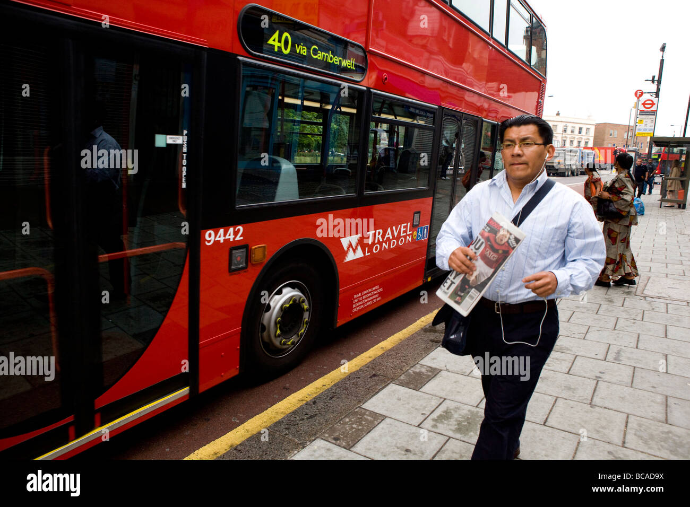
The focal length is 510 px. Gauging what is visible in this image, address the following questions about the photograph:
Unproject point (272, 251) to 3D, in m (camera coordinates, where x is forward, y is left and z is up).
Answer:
(3.73, 0.53, 0.02)

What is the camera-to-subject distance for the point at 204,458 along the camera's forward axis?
3.06 meters

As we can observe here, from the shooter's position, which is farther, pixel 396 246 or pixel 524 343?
pixel 396 246

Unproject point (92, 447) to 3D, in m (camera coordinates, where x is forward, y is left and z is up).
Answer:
(3.00, 1.49, -1.14)

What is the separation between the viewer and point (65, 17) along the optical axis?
231cm

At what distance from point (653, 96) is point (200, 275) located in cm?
2764

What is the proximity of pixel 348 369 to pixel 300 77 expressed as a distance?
240 centimetres

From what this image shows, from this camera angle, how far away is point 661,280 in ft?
26.0

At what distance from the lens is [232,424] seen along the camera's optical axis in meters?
3.51

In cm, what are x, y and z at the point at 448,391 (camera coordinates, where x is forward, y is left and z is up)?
(392, -80, -107)

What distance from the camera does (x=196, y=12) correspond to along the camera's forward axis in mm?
2902

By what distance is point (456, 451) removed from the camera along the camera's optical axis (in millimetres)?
3123

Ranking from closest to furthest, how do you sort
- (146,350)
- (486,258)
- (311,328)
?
(486,258), (146,350), (311,328)

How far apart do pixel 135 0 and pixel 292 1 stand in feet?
4.20

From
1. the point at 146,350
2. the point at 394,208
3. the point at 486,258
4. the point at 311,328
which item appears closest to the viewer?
the point at 486,258

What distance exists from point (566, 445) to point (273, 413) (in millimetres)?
1961

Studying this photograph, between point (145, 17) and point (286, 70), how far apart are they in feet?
3.73

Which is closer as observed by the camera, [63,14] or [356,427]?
[63,14]

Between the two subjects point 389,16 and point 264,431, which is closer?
point 264,431

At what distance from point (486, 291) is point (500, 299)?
76 millimetres

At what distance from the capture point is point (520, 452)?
10.4 ft

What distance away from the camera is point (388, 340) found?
5.09 meters

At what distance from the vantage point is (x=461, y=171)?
7219 mm
